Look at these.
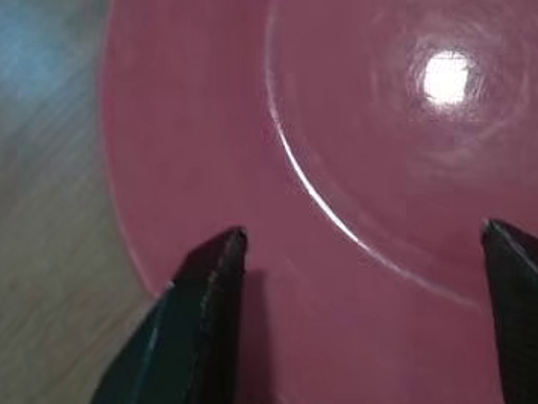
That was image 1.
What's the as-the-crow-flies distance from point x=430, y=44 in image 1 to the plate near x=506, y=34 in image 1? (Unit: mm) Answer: 16
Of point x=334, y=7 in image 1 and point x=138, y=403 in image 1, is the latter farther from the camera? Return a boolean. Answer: false
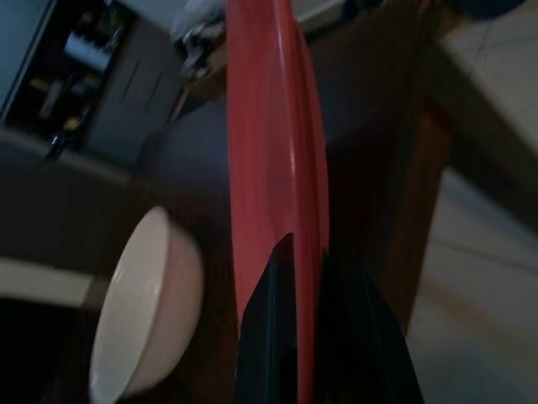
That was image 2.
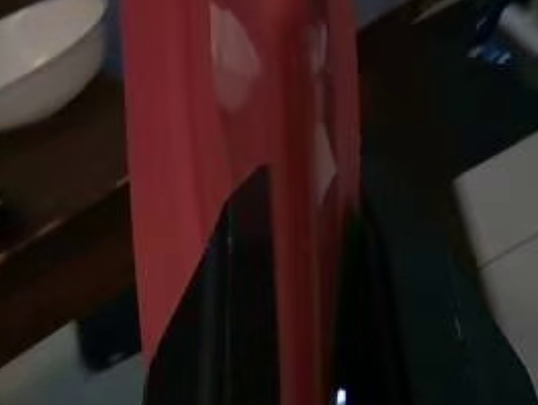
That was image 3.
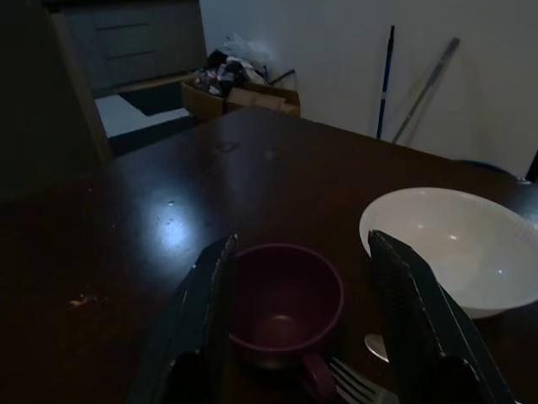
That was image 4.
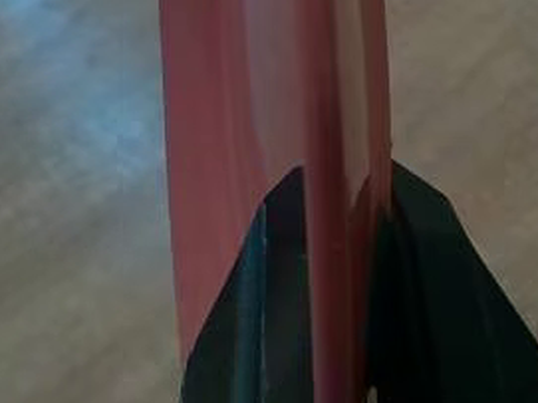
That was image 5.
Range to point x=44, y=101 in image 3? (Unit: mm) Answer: 574
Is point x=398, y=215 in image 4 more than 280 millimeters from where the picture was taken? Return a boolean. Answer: true
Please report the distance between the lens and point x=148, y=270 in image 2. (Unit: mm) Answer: 332
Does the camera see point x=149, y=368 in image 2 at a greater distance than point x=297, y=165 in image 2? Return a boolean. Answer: true
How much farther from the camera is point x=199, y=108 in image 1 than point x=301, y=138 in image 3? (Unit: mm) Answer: 71
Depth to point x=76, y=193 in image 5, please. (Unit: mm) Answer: 317
